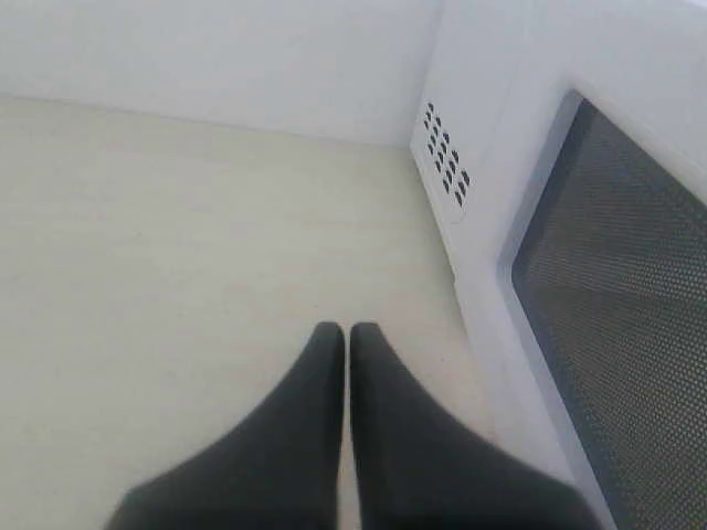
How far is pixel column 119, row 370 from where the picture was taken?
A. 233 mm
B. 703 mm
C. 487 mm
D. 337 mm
D.
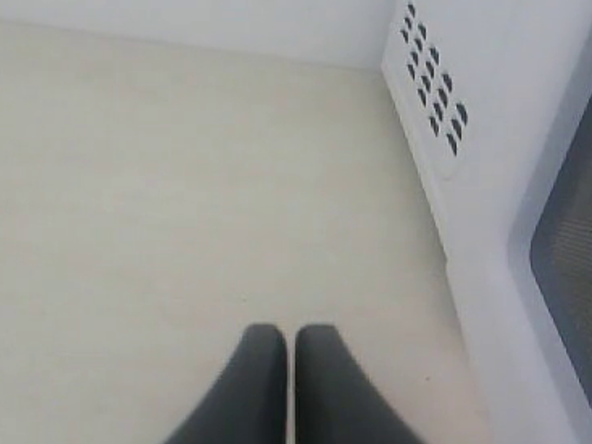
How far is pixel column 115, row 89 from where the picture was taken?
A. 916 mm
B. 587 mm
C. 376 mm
B.
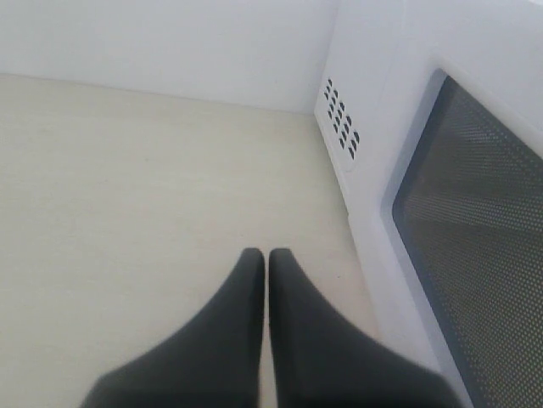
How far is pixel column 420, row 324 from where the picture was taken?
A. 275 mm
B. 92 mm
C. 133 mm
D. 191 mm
A.
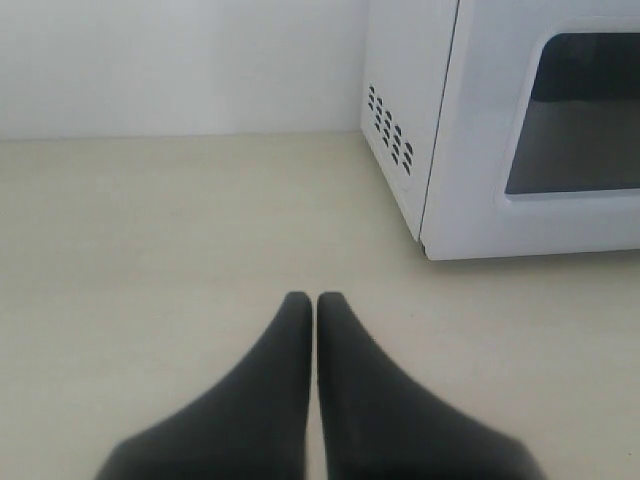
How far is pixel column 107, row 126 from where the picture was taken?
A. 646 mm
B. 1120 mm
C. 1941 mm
A.
